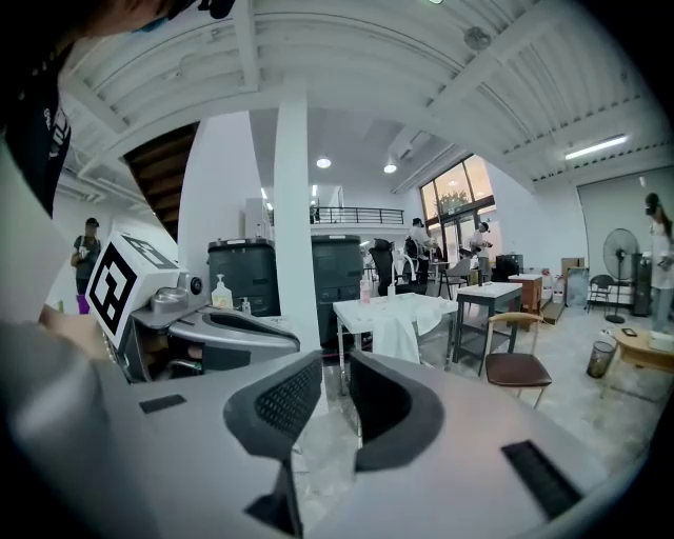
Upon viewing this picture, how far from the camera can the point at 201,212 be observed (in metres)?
1.01

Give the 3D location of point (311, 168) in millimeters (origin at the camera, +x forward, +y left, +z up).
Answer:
(6036, 1044, 4518)

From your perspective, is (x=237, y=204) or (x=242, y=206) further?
(x=242, y=206)

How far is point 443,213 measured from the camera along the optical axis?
5.45m

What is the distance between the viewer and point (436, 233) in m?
5.96

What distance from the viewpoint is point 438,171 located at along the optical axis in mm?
4951

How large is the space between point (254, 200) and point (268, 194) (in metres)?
5.15

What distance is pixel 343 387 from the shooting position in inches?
43.18

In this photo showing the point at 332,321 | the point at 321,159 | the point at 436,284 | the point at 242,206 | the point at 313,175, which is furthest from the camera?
the point at 313,175

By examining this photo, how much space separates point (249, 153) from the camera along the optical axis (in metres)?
2.16

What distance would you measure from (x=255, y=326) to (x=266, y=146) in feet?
22.49

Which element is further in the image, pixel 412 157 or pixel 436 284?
pixel 412 157

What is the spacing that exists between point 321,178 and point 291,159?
6587mm

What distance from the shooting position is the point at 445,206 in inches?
208.37

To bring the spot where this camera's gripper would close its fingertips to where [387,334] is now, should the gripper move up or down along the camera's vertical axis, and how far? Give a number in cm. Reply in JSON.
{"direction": "down", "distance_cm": 22.7}

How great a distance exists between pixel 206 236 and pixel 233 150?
132.2 cm

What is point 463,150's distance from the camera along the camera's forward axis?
3.58m

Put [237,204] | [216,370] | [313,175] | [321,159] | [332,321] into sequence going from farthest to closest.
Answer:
[313,175] → [321,159] → [237,204] → [332,321] → [216,370]

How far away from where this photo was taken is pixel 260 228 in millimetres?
2064

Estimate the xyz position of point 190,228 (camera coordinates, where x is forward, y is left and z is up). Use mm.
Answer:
(867, 1025, 321)

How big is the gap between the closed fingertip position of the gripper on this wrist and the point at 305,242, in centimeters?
84.2

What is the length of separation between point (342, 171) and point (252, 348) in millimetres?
7858

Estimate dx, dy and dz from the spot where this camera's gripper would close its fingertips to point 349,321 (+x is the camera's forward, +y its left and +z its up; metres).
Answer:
(0.636, -0.071, -0.173)

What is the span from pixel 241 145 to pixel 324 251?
2214 mm

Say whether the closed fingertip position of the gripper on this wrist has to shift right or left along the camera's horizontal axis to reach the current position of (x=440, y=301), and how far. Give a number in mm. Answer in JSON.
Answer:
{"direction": "right", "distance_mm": 688}

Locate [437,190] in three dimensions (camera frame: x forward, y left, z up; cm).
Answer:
(552.6, -425.7, 353.4)

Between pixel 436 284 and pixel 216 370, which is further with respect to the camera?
pixel 436 284
